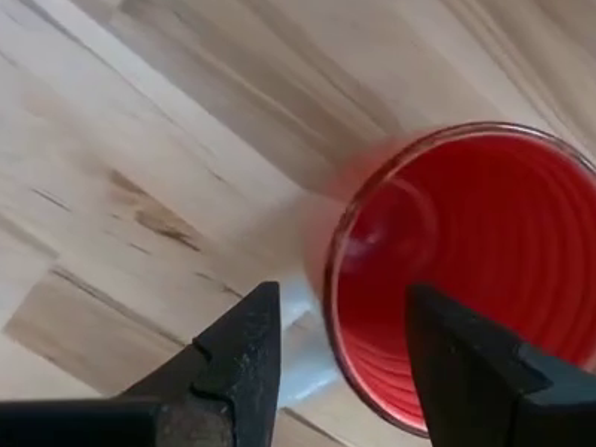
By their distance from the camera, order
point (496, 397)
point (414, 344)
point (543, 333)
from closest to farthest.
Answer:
point (496, 397)
point (414, 344)
point (543, 333)

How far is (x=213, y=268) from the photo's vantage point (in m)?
0.221

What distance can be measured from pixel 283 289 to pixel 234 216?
0.136 ft

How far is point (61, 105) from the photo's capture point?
200 millimetres

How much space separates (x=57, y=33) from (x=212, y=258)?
4.46 inches

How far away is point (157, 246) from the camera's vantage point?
0.215 meters

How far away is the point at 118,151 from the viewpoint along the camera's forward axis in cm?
20.7

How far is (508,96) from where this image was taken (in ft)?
0.748

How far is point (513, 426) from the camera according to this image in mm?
62

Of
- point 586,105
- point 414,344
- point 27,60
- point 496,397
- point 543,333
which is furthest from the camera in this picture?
point 586,105

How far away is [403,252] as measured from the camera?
221 mm

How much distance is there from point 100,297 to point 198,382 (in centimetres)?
17.1

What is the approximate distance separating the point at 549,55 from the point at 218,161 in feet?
0.539

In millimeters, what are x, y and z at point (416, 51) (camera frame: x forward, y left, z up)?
(218, -54, 78)

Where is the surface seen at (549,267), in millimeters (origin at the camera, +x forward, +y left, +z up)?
(159, -83, -15)

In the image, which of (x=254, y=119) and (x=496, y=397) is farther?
(x=254, y=119)

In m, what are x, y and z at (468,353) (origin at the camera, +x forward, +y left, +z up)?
(0.073, -0.026, -0.020)

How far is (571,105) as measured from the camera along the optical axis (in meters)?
0.233

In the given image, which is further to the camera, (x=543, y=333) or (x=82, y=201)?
(x=82, y=201)

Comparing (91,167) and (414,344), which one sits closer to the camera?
(414,344)

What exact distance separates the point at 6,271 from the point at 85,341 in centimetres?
4.5

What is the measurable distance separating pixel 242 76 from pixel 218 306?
10.4 cm

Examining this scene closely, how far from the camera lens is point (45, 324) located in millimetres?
214
